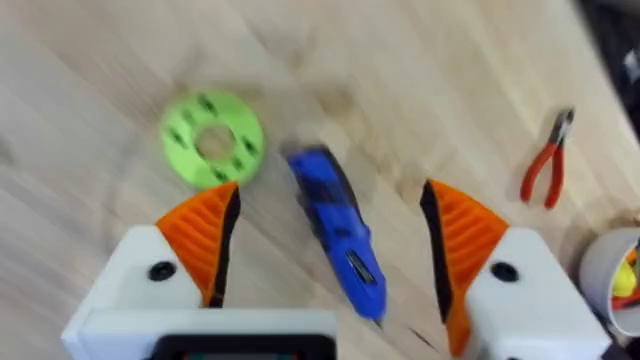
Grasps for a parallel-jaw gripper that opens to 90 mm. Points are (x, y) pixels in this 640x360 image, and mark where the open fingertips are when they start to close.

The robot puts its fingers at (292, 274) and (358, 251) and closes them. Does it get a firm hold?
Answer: No

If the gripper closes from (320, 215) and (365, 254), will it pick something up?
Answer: No

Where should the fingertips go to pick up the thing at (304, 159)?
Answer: [[311, 248], [372, 219]]

